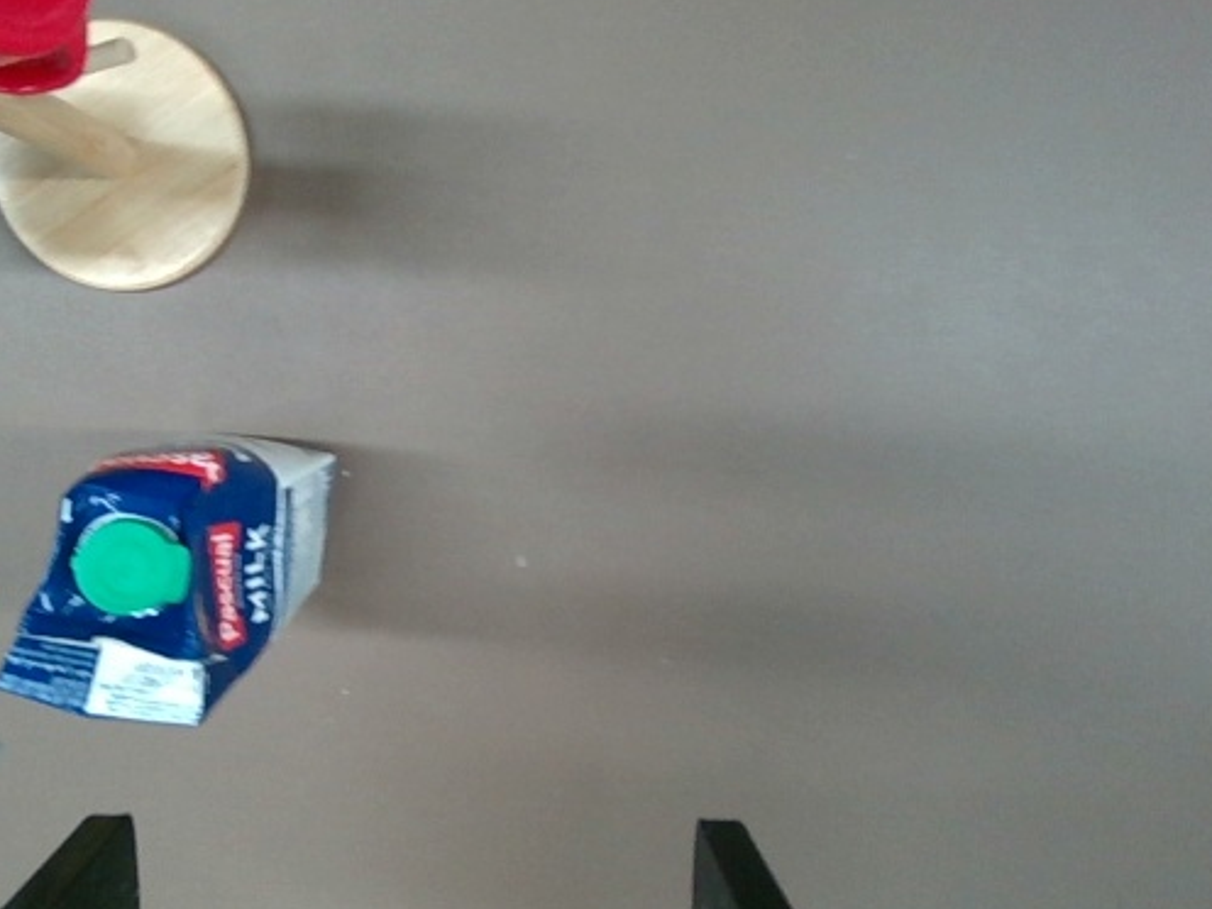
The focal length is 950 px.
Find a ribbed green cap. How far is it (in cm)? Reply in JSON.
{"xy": [133, 563], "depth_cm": 30.3}
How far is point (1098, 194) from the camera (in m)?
0.467
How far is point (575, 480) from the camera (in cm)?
49.4
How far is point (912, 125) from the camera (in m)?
0.462
